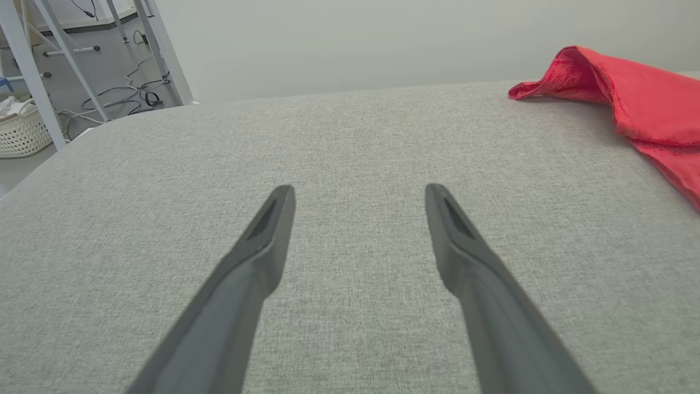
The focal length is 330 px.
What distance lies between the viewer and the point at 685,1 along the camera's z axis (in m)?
0.496

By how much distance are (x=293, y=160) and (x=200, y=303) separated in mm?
231

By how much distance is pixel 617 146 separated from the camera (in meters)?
0.270

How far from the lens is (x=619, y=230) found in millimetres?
208

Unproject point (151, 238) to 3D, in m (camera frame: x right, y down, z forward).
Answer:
(-0.144, 0.030, 0.238)

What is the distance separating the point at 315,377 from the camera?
6.53 inches

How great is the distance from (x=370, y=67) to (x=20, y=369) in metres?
0.607

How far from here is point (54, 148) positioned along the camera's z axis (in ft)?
3.516

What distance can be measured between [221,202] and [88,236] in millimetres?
103

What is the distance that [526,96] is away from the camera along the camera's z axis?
1.137 ft

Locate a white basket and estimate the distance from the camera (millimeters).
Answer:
(3,129), 977 millimeters

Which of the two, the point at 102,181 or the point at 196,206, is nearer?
the point at 196,206

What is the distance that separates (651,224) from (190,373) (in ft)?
0.884

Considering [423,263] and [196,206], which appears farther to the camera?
[196,206]

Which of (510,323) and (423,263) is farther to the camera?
(423,263)

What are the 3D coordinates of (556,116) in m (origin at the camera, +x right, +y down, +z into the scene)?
(0.201, -0.079, 0.313)

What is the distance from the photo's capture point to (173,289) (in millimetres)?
206

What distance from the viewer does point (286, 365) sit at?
17.1 centimetres
